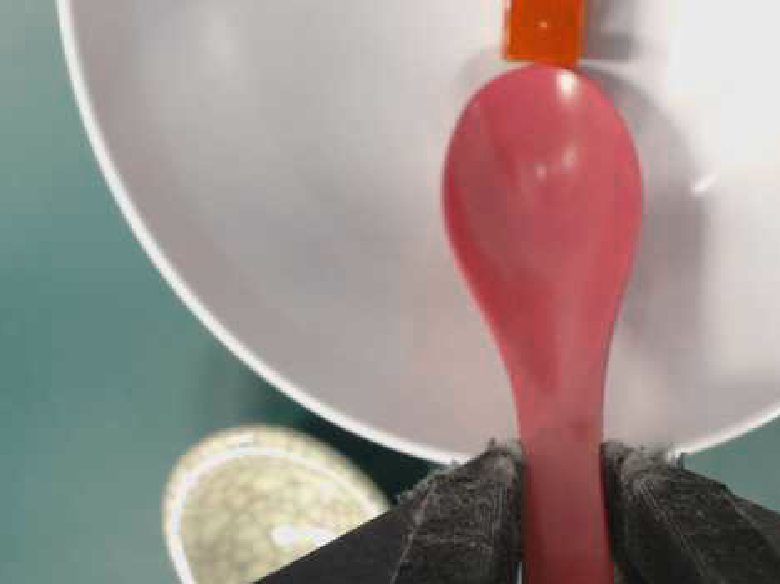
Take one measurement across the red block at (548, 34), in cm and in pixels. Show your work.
True size ≈ 1.5 cm
Opposite edges: (504, 34), (586, 34)
Size in pixels = 586 − 504 = 82 px
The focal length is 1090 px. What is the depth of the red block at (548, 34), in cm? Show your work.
Depth = focal length × true size / size in pixels = 1090 × 1.5 / 82 = 19.9 cm
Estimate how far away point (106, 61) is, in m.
0.19
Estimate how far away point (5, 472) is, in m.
0.32
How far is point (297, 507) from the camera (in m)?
0.28
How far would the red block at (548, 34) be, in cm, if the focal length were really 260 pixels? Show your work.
Depth = focal length × true size / size in pixels = 260 × 1.5 / 82 = 4.8 cm
